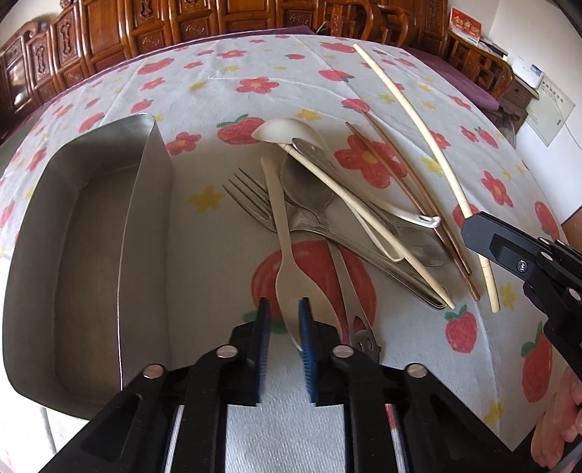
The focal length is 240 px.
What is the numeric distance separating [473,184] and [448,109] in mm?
190

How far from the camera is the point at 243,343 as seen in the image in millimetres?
84

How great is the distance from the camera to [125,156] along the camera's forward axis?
176 mm

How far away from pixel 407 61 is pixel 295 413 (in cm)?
65.5

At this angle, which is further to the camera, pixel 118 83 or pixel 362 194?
pixel 118 83

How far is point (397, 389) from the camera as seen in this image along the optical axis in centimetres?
6.0

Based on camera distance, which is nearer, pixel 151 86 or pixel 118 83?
pixel 151 86

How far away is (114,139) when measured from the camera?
6.20 inches

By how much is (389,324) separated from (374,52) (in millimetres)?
569

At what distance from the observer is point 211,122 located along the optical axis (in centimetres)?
22.4

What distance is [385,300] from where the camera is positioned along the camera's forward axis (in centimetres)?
14.4

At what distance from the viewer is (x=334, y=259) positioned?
0.154 m

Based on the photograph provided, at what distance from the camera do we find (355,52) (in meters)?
0.390

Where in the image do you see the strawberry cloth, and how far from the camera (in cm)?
(285, 430), 10.3 cm

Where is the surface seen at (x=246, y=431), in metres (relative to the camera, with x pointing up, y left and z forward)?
(-0.109, 0.024, 0.101)

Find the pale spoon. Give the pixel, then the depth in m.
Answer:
[291, 288], 0.141 m

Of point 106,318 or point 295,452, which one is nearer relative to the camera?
point 295,452

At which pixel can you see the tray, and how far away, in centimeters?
[144,182], 12.2 centimeters

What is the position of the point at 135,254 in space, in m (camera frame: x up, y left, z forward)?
(-0.009, 0.078, 0.103)

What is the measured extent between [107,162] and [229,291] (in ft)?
0.576
